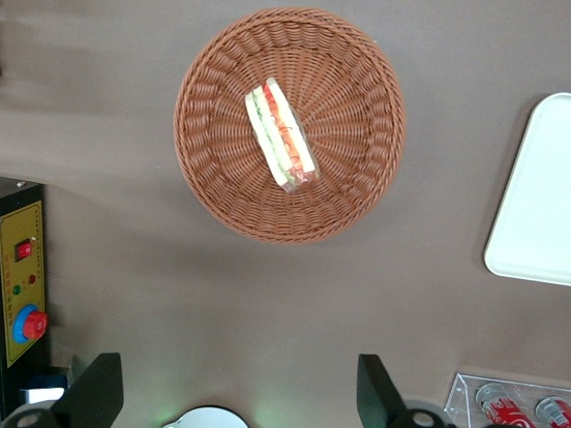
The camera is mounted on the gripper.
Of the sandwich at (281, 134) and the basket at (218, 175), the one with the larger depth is the basket.
